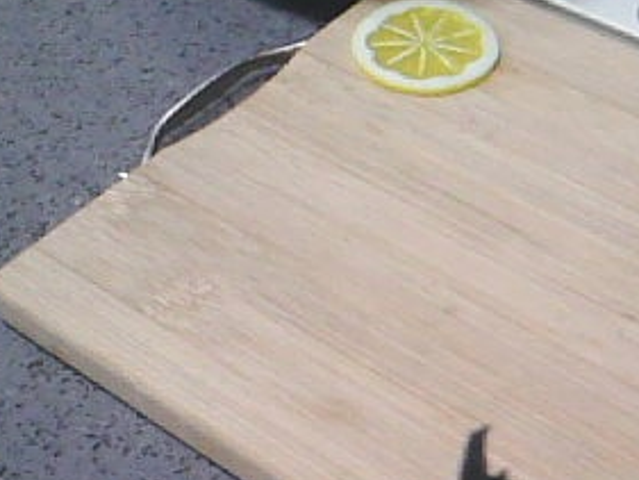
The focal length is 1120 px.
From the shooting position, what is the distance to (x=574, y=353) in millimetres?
336

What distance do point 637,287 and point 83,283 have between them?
17.7 cm

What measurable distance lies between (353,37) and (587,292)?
0.507 feet

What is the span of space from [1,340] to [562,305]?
17.9 cm

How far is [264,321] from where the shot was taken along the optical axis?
34.8cm

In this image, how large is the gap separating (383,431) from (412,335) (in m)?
0.04

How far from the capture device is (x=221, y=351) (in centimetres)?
34.1

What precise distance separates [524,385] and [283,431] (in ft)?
0.24

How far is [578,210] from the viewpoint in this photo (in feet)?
1.24

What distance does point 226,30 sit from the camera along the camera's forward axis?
0.48m

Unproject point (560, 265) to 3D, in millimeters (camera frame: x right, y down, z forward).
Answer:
(79, 8, 361)

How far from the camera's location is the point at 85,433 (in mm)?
343

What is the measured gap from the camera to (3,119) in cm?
44.4

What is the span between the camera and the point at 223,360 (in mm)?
339

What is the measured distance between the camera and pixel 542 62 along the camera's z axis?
437mm

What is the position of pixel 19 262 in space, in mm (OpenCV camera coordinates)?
(-95, 7, 368)

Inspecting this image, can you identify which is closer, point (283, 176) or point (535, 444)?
point (535, 444)

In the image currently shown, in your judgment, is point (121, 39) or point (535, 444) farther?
point (121, 39)

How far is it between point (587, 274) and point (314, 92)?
0.426ft

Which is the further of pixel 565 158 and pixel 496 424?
pixel 565 158

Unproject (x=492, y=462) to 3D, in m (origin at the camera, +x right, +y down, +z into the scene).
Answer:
(0.048, 0.063, 0.310)

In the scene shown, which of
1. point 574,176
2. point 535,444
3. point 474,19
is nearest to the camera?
point 535,444

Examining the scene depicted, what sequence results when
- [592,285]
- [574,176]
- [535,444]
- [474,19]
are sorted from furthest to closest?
[474,19] → [574,176] → [592,285] → [535,444]
